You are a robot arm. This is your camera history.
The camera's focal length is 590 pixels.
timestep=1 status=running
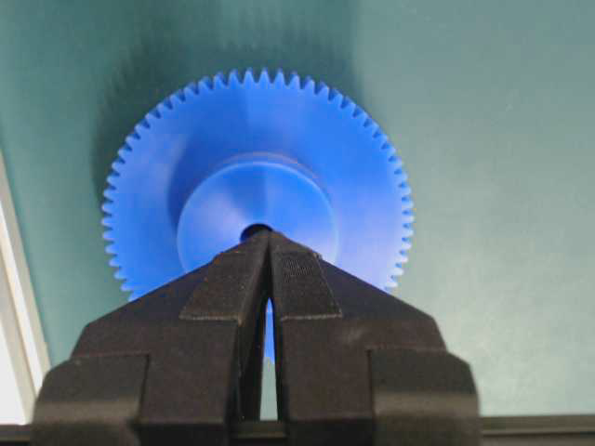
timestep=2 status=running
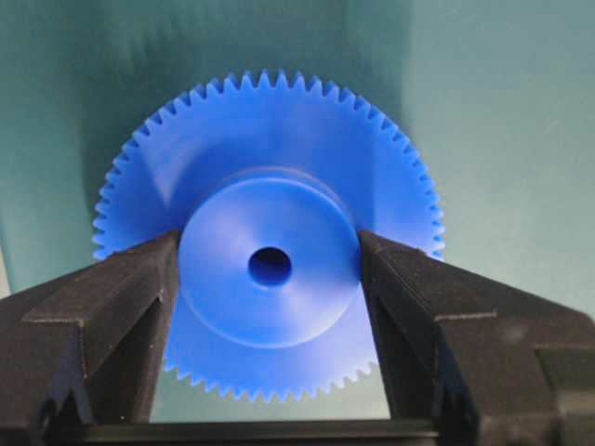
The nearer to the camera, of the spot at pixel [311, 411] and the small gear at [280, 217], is the small gear at [280, 217].
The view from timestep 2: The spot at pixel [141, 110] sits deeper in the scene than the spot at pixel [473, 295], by 6.7 cm.
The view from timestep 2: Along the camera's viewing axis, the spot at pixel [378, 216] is 17.0 cm out.
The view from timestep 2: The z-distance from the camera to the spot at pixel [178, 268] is 16.5 cm.
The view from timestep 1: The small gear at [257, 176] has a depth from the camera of 18.6 cm.
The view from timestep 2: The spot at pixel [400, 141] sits 16.4 cm from the camera.
